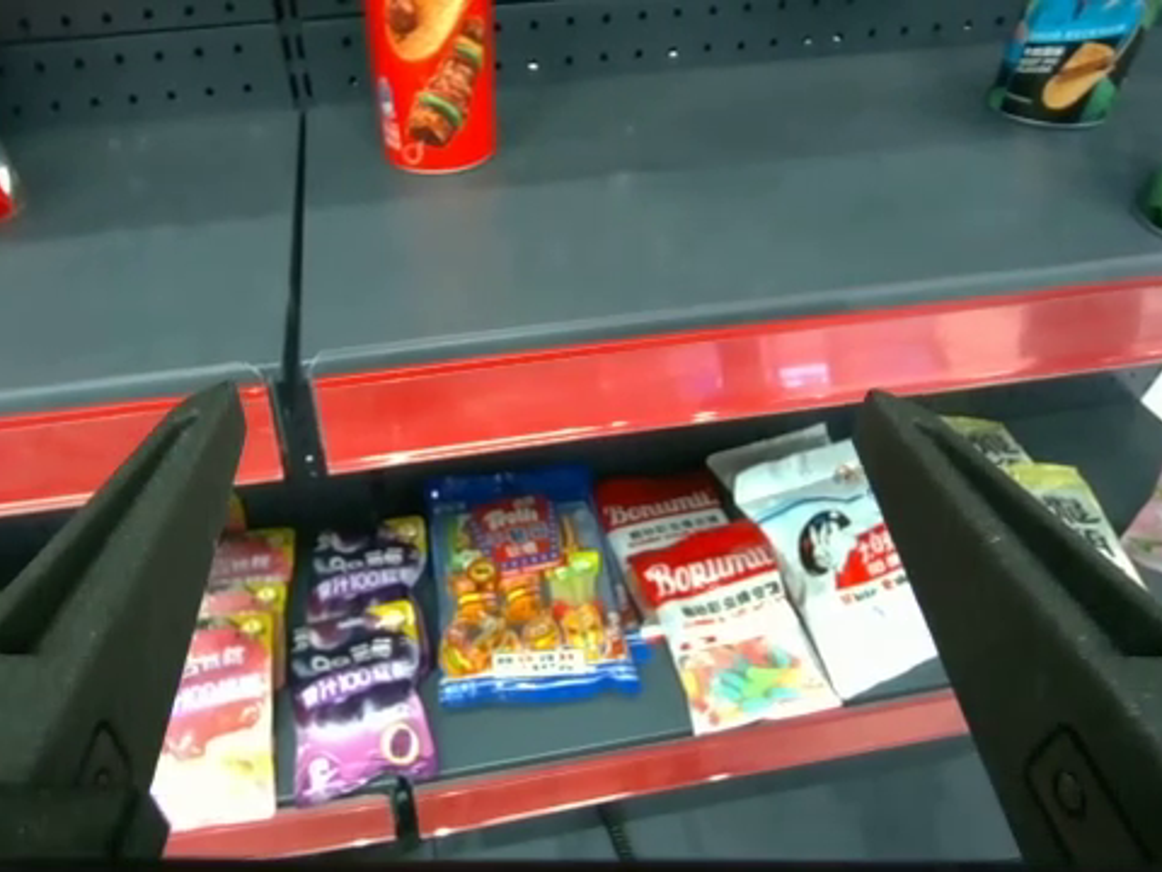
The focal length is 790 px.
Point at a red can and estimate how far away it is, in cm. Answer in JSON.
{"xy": [417, 105], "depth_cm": 42.0}
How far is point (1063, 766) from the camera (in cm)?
8.6
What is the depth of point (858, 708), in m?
0.644
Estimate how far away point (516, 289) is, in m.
0.352
